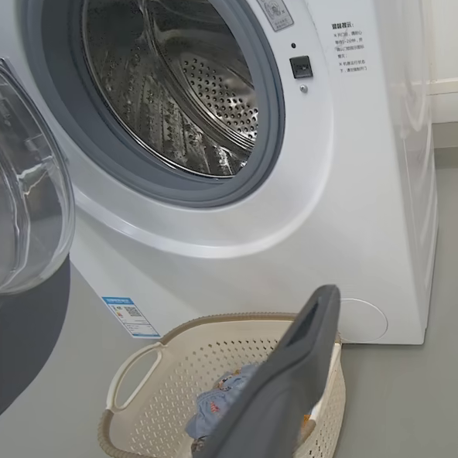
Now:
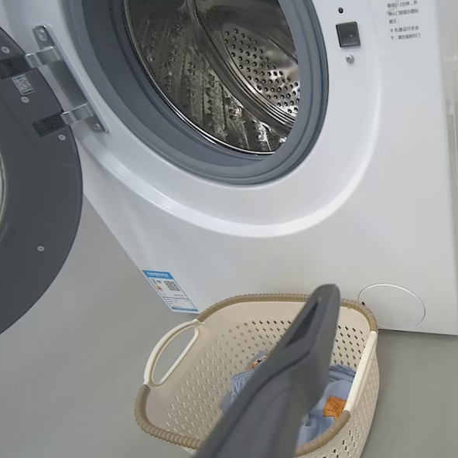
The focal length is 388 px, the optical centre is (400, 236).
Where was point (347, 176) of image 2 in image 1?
[306, 197]
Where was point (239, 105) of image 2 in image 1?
[199, 131]
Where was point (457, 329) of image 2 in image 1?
[419, 339]
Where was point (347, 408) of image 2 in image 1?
[313, 419]
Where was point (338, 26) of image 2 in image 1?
[291, 59]
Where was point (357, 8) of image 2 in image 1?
[308, 44]
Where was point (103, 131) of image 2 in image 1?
[61, 159]
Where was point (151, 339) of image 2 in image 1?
[110, 368]
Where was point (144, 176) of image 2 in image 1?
[103, 202]
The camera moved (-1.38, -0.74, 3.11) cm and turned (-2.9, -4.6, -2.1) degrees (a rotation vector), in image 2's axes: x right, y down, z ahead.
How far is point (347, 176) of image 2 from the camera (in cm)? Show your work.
Same point in image 1: (306, 197)
Lens distortion: small
With the camera's turn undone = (306, 197) rotated by (2.9, 4.6, 2.1) degrees = (340, 175)
Shift in x = 340 - 347 = -7 px, too small to triangulate
Depth by eye ≈ 46.8 cm
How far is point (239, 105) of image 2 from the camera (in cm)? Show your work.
Same point in image 1: (199, 131)
Lens distortion: small
With the camera's turn undone = (199, 131) rotated by (2.9, 4.6, 2.1) degrees = (238, 107)
Shift in y = 107 - 105 = 2 px, too small to triangulate
Depth by eye ≈ 58.8 cm
